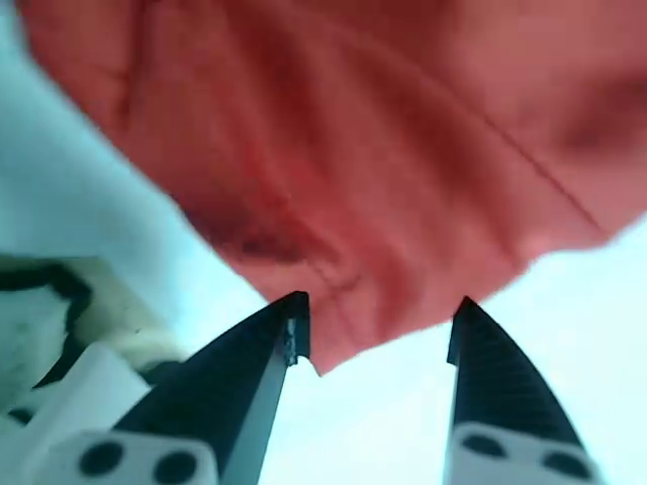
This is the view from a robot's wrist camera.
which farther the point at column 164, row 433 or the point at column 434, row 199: the point at column 434, row 199
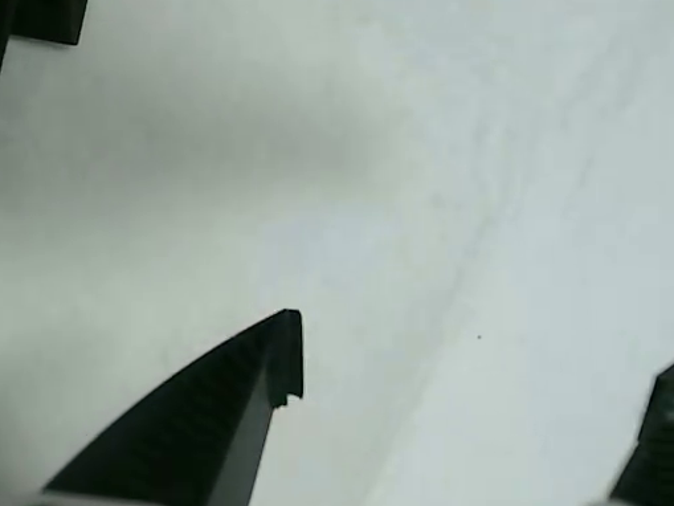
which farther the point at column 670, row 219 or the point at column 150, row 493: the point at column 670, row 219
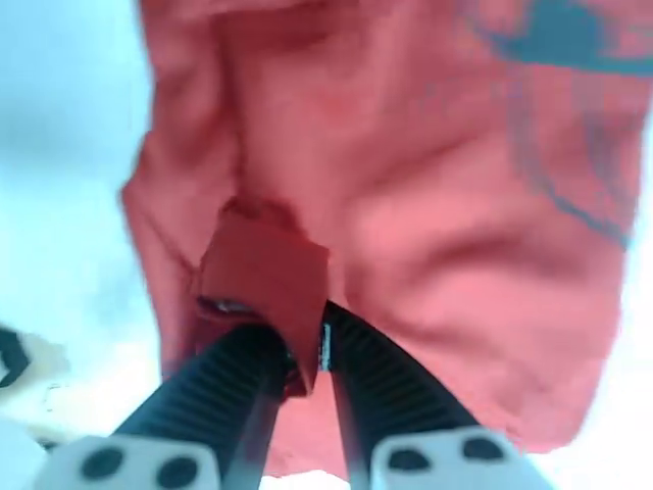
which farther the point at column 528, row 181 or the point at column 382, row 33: the point at column 528, row 181
